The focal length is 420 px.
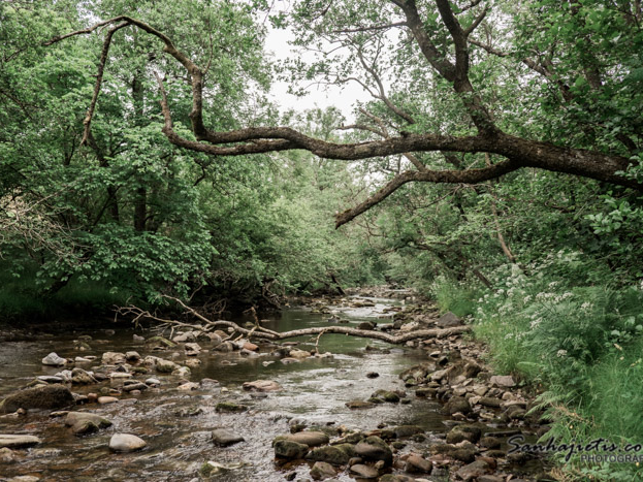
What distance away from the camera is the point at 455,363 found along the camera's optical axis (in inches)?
419

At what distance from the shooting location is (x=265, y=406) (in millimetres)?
8412

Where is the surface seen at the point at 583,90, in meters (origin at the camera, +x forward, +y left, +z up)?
(5.74, -3.54, 2.03)

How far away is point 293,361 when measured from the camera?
12555 mm

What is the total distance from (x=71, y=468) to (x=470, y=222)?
1107 cm

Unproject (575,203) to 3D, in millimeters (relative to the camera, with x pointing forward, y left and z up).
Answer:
(6825, -4071, 595)

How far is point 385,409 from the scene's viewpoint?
8.17 meters

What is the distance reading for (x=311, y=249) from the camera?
25.4 metres

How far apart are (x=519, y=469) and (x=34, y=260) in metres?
16.1

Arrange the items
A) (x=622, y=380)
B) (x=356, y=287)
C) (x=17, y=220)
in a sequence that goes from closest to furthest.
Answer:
(x=622, y=380) → (x=17, y=220) → (x=356, y=287)

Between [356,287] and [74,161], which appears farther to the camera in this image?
[356,287]

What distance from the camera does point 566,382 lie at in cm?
556

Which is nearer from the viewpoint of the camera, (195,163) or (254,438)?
(254,438)

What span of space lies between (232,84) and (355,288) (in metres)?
29.8

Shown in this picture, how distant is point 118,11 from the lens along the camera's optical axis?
59.5 feet

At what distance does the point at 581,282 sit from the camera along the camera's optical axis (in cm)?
715

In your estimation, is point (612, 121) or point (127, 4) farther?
point (127, 4)

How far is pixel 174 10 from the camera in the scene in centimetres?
1782

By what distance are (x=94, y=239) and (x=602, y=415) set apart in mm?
15105

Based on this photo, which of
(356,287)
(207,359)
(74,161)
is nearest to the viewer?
(207,359)

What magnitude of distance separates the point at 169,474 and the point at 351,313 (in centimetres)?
1909

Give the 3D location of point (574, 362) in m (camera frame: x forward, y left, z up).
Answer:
(5.21, -3.09, -1.49)

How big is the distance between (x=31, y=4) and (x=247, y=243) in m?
12.7
